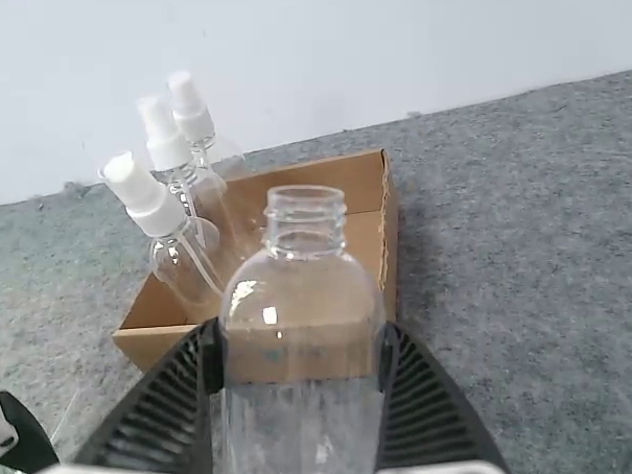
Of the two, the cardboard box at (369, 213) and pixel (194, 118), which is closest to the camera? Pixel (194, 118)
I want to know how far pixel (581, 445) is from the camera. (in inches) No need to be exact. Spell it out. Eight inches
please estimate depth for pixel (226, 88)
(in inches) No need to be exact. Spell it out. Nineteen inches
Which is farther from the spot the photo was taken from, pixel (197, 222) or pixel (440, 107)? Pixel (440, 107)
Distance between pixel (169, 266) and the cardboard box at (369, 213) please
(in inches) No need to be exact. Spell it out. Seven inches
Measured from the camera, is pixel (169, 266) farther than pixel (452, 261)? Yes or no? No
